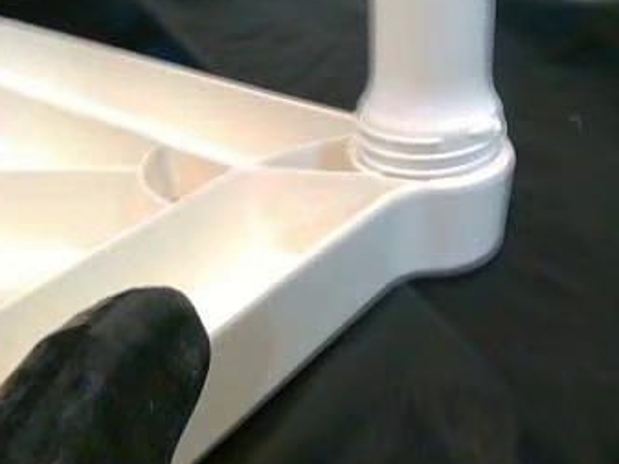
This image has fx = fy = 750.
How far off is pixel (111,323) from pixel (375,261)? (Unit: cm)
10.9
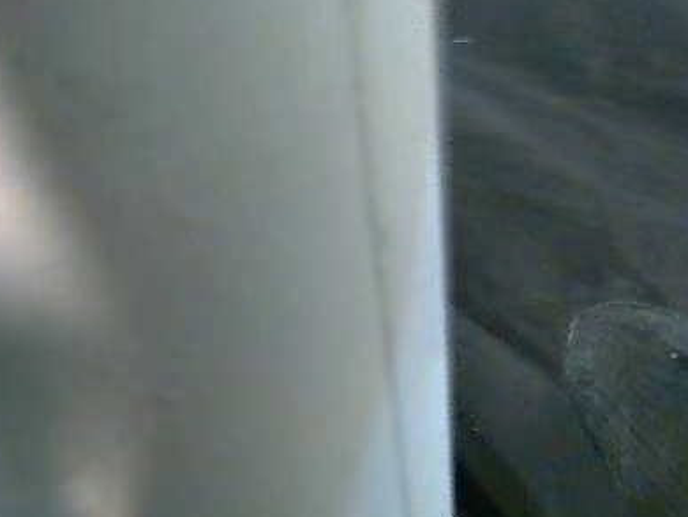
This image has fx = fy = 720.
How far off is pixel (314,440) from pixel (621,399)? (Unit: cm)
3.7
